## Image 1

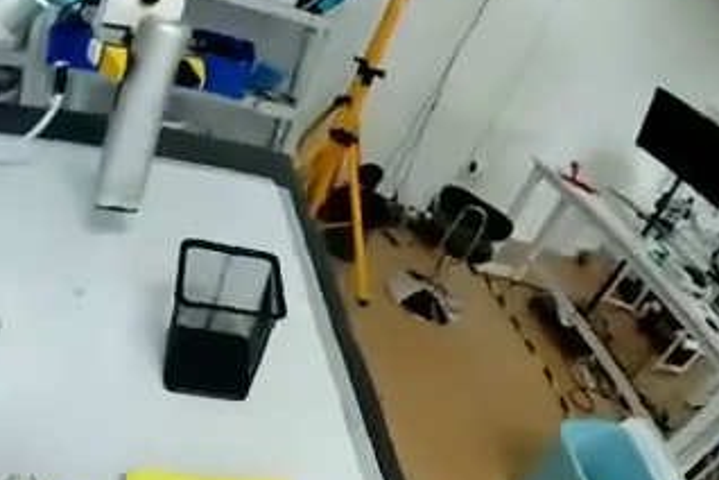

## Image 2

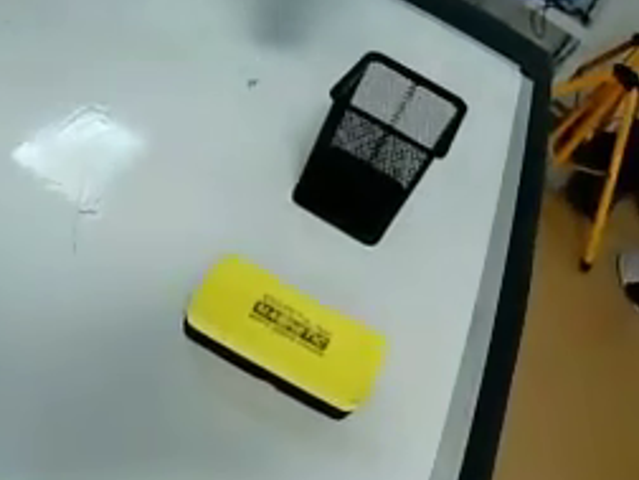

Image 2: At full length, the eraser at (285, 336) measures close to 11 cm.
